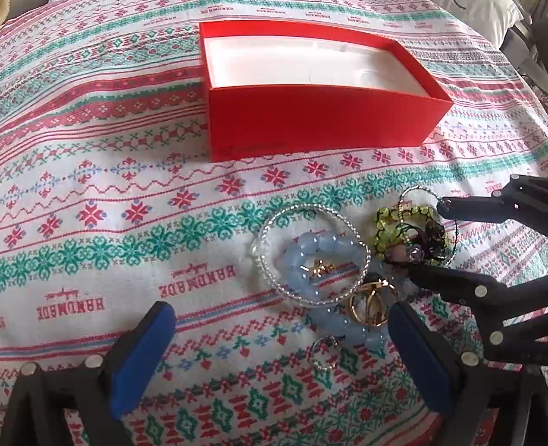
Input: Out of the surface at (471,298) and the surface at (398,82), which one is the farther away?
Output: the surface at (398,82)
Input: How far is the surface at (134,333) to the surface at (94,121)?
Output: Straight line: 0.159 m.
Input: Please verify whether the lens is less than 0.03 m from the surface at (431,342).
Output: No.
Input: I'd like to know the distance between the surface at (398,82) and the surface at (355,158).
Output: Just about 0.084 m.
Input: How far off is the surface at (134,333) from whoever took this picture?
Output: 0.081 m, roughly.
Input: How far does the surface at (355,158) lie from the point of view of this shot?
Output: The depth is 0.180 m.
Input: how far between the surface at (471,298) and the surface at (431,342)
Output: About 0.059 m.
